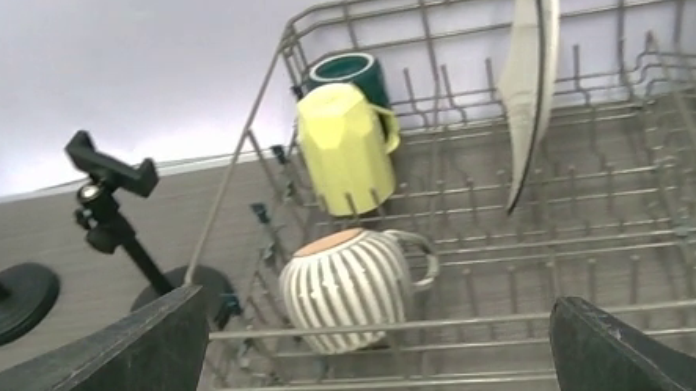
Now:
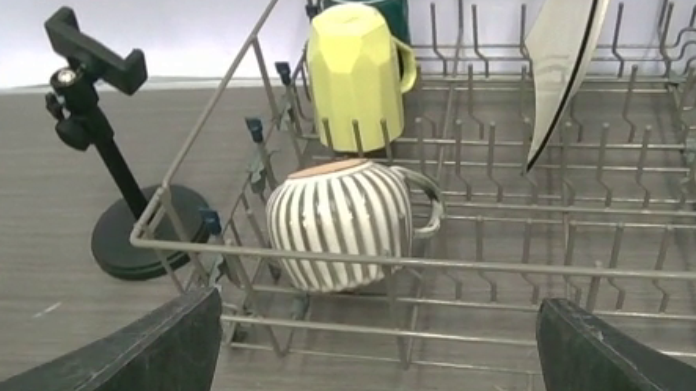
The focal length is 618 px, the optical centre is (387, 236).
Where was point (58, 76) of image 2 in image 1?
[82, 192]
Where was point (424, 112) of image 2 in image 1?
[412, 167]
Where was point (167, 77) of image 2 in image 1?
[175, 161]
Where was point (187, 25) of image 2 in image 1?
[187, 113]
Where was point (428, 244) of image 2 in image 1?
[428, 294]
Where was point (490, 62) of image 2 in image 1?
[467, 109]
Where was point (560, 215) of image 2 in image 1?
[546, 249]
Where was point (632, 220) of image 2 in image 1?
[612, 245]
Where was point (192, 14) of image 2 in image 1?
[190, 103]
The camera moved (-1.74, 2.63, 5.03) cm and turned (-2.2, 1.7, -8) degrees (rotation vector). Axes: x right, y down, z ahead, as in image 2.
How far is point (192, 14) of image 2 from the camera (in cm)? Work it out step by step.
In image 1: (190, 103)
Lens distortion: small
Corrected for the turn = (190, 103) rotated by (2.2, -1.7, 8) degrees = (190, 49)
Parallax in y = 49 - 14 = 35 px
Pixels from centre = 49 - 236 = -187 px
Depth = (focal length * move down - pixels from centre * move ahead) / parallax = (618 * 2.63 - (-187) * 5.03) / 35 = (1625.34 - (-940.61)) / 35 = 2565.95 / 35 = 73.3 cm
